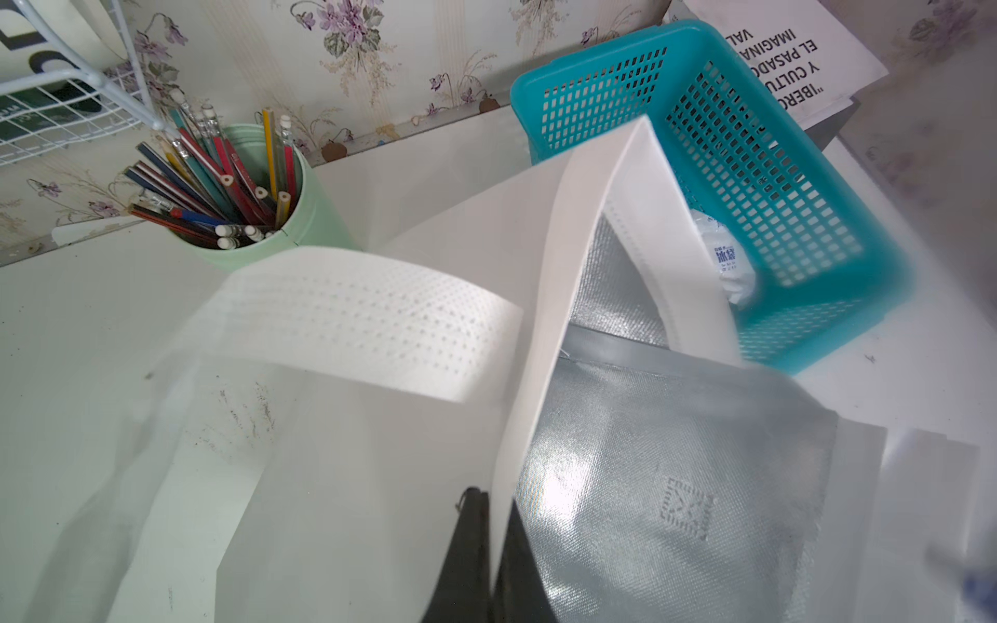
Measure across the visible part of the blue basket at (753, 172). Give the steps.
True size ≈ 35.7 cm
Opposite edges: (585, 50), (840, 345)
Size in the image = √((840 - 585)² + (345 - 50)²) = 390 px
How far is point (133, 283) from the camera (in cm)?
38.7
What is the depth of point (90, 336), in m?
0.369
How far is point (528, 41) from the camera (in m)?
0.469
